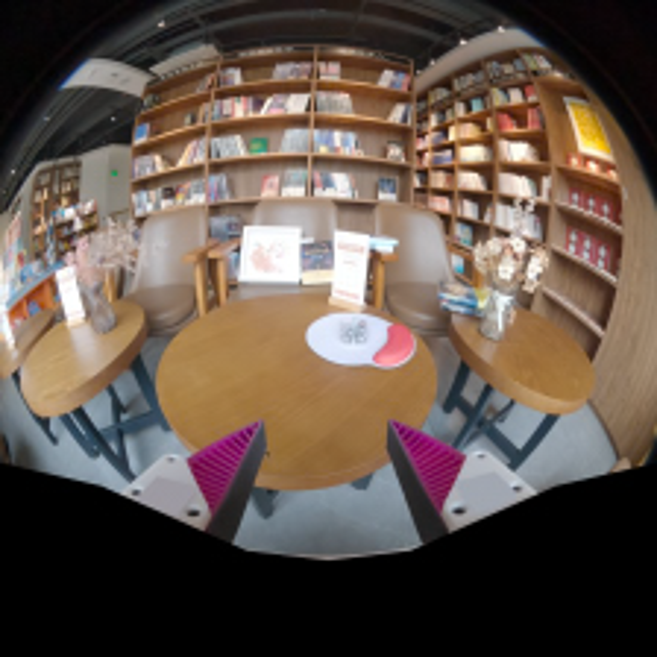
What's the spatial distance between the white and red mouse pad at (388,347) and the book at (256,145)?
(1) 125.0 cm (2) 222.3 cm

2

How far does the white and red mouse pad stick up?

1.9 cm

